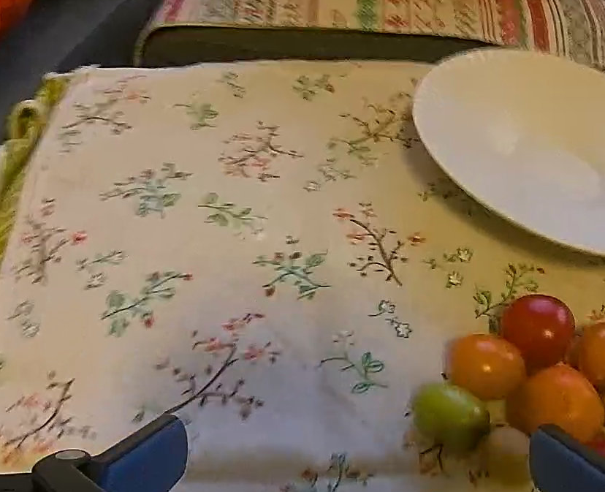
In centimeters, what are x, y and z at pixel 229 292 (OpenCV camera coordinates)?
(-3.9, 2.5, 29.1)

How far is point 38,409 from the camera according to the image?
0.24 metres

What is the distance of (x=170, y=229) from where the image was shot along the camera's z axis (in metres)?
0.32

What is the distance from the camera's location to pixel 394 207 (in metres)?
0.33

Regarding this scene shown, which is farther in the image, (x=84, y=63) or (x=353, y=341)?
(x=84, y=63)

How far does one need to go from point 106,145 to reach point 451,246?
0.23m

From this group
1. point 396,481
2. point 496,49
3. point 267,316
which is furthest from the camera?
point 496,49

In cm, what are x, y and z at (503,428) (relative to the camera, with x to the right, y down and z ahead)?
(8.8, 8.0, 21.9)

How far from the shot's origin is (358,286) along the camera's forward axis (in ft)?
0.95

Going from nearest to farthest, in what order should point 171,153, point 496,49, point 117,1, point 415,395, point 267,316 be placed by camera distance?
point 415,395, point 267,316, point 171,153, point 496,49, point 117,1

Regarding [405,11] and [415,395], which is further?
[405,11]

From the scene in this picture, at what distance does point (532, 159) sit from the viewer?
0.35 metres

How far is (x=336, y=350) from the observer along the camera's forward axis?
0.870 feet

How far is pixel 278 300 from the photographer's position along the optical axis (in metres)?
0.29

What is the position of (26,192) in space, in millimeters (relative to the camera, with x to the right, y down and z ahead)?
(-179, -38, 321)

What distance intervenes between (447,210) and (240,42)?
222mm

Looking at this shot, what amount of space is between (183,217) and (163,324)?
0.245 ft

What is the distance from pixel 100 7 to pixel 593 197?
47.7cm

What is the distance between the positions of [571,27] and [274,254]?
33.5 centimetres

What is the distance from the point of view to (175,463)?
128 millimetres

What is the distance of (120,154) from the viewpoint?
0.35m

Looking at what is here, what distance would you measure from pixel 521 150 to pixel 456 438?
0.729ft
